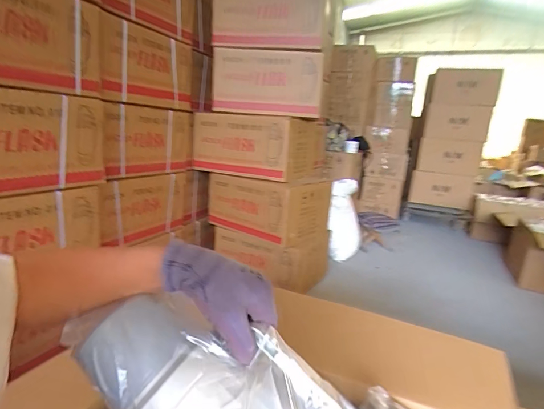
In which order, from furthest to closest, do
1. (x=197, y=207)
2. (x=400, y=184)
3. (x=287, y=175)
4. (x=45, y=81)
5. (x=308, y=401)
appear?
(x=400, y=184) > (x=197, y=207) > (x=287, y=175) > (x=45, y=81) > (x=308, y=401)

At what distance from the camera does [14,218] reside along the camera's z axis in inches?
38.11

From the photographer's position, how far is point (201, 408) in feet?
0.950

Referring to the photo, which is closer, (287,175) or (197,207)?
(287,175)

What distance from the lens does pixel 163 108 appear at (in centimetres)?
129.8

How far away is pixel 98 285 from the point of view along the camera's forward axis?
0.338 metres

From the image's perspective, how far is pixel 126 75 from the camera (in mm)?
1125

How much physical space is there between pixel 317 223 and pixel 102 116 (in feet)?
3.307

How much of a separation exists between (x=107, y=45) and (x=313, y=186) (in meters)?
0.950

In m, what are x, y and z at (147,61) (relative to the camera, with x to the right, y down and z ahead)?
(-0.437, -0.501, 1.198)

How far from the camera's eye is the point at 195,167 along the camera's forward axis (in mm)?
1546

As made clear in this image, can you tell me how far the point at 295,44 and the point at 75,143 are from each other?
803 mm

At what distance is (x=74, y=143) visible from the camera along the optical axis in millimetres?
1064

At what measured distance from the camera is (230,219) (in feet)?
5.334

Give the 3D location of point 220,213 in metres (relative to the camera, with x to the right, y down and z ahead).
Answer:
(-0.246, 0.043, 1.647)

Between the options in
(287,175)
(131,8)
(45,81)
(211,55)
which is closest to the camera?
(45,81)

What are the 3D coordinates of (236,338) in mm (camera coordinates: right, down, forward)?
(-33, 124, 317)

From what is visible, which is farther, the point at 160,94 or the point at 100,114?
the point at 160,94

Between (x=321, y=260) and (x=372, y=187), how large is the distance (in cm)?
106.5

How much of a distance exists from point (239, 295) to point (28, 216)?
0.963m

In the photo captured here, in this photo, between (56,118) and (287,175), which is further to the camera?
(287,175)

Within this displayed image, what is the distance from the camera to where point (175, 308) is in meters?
0.351

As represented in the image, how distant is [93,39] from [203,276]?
3.311 feet
